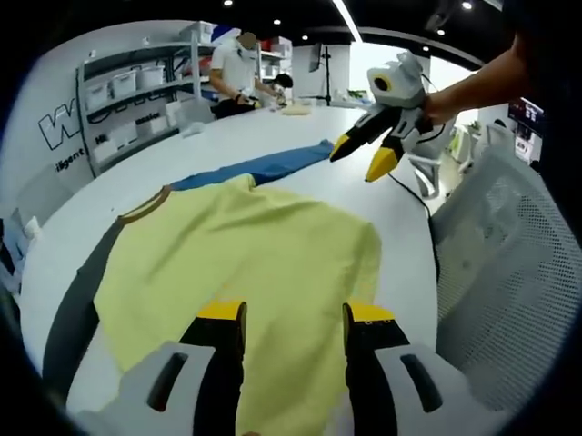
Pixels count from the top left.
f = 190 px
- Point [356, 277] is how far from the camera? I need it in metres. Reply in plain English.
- In this image, the depth of point [356, 277] is roughly 0.176 m.
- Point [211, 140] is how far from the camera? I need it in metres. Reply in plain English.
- In this image, the depth of point [211, 140] is roughly 0.661 m.
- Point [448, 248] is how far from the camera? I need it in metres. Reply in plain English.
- In this image, the depth of point [448, 248] is roughly 0.201 m.
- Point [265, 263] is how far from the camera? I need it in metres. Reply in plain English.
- In this image, the depth of point [265, 263] is roughly 0.194 m.
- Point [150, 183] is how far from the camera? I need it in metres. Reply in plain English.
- In this image, the depth of point [150, 183] is roughly 0.380 m.
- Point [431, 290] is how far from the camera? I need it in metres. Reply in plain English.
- In this image, the depth of point [431, 290] is roughly 0.159 m.
